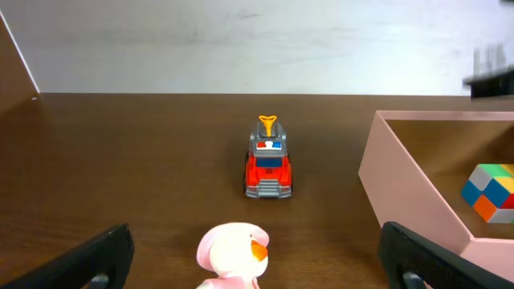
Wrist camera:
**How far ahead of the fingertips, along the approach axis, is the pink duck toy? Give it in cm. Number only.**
9.4

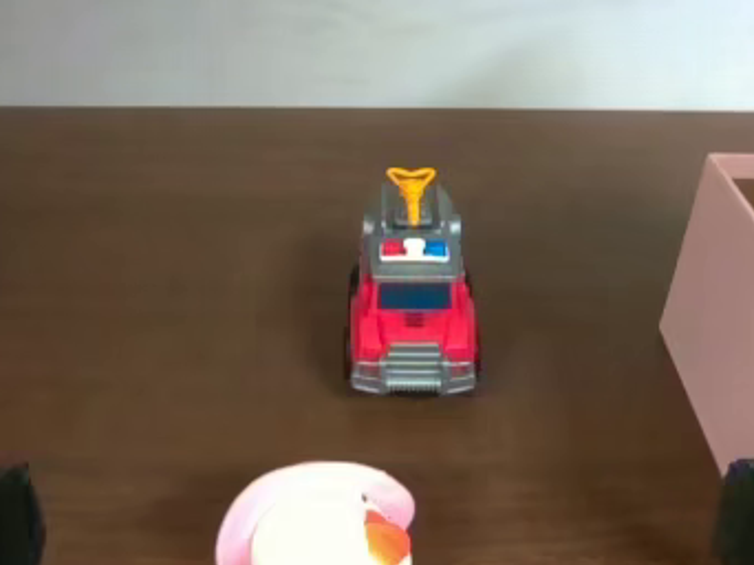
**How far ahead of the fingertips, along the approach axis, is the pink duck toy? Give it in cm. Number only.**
9.4

